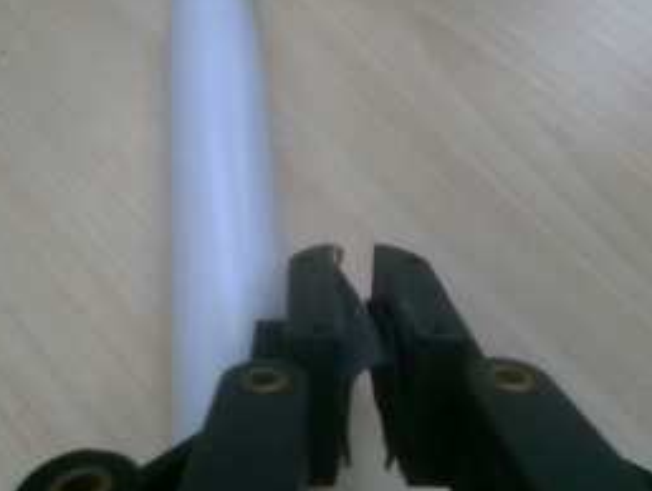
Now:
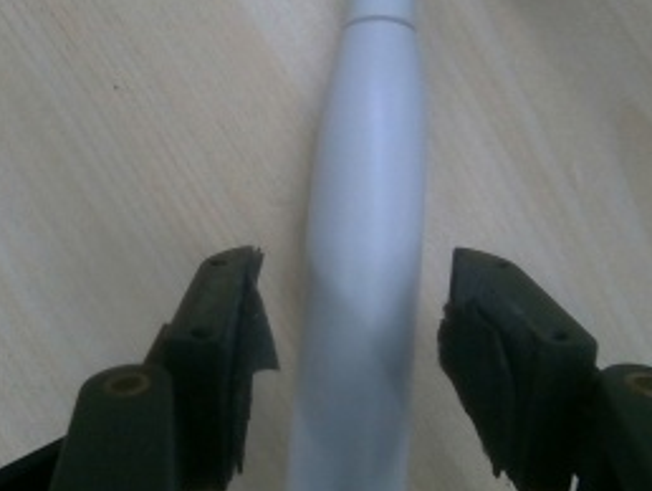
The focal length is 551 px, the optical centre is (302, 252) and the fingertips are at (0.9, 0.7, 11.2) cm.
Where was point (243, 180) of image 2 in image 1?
[116, 101]
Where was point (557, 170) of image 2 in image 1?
[384, 69]
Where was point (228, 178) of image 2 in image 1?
[103, 100]
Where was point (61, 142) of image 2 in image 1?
out of view
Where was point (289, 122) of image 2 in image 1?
[152, 57]
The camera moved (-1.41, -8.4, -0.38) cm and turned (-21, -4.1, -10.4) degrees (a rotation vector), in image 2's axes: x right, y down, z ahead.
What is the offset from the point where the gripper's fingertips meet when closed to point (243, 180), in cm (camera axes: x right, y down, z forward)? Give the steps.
In image 1: (116, 101)
Lens distortion: small
Corrected for the turn = (116, 101) rotated by (21, 4.1, 10.4) degrees = (182, -182)
Disparity in y = -182 − 180 = -362 px
Pixels from centre = -182 − 252 = -434 px
Depth = (focal length × move down − pixels from centre × move ahead) ÷ disparity = (551 × (-8.4) − (-434) × (-0.38)) ÷ (-362) = (-4628.4 − 164.92) ÷ (-362) = -4793.32 ÷ (-362) = 13.2 cm
Right of the camera = (x − centre x) × depth ÷ focal length = (243 − 302) × 13.2 ÷ 551 = -1.4 cm
Down from the camera = (y − centre y) × depth ÷ focal length = (180 − 252) × 13.2 ÷ 551 = -1.7 cm
From the fingertips = (right, down, depth) − fingertips = (-1.4, -1.7, 13.2) − (0.9, 0.7, 11.2) = (-2.3, -2.4, 2.0) cm
Between the fingers? no
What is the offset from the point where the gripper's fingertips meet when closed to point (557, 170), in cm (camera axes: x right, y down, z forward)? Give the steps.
In image 1: (384, 69)
Lens distortion: small
Corrected for the turn = (384, 69) rotated by (21, 4.1, 10.4) degrees = (509, -176)
Disparity in y = -176 − 170 = -346 px
Pixels from centre = -176 − 252 = -428 px
Depth = (focal length × move down − pixels from centre × move ahead) ÷ disparity = (551 × (-8.4) − (-428) × (-0.38)) ÷ (-346) = (-4628.4 − 162.64) ÷ (-346) = -4791.04 ÷ (-346) = 13.8 cm
Right of the camera = (x − centre x) × depth ÷ focal length = (557 − 302) × 13.8 ÷ 551 = 6.4 cm
Down from the camera = (y − centre y) × depth ÷ focal length = (170 − 252) × 13.8 ÷ 551 = -2.1 cm
From the fingertips = (right, down, depth) − fingertips = (6.4, -2.1, 13.8) − (0.9, 0.7, 11.2) = (5.5, -2.8, 2.6) cm
Between the fingers? no
